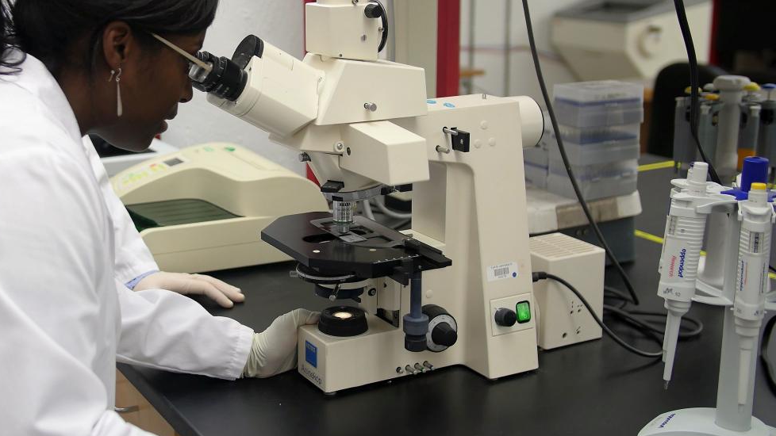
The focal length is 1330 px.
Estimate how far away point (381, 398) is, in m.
1.617
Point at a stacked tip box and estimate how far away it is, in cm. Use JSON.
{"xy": [597, 139], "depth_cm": 195.3}
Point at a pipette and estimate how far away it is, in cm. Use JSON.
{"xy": [751, 280], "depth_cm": 138.1}
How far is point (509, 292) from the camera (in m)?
1.675
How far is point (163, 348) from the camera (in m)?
1.666
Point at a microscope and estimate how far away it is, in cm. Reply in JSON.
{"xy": [374, 158], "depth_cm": 153.9}
